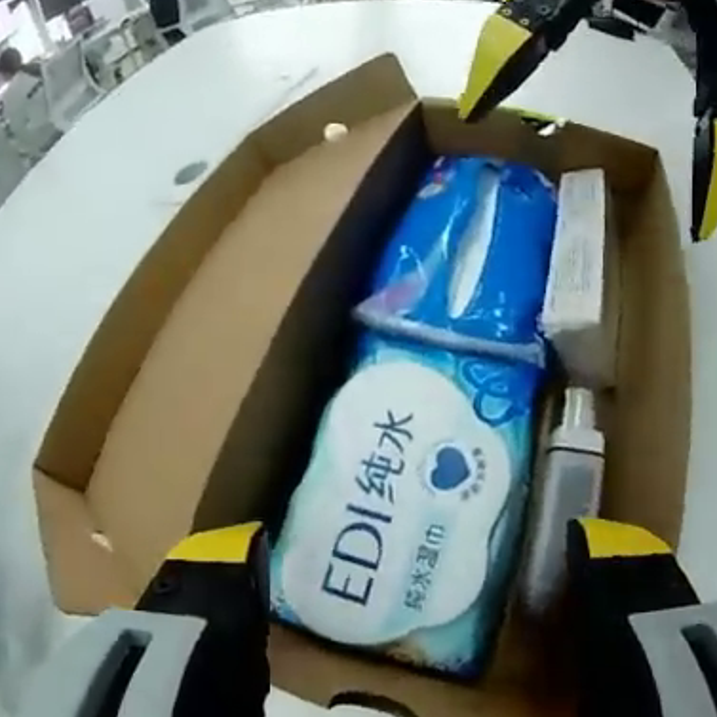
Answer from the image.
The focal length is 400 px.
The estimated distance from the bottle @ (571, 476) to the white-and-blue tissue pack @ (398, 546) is 8.6cm.
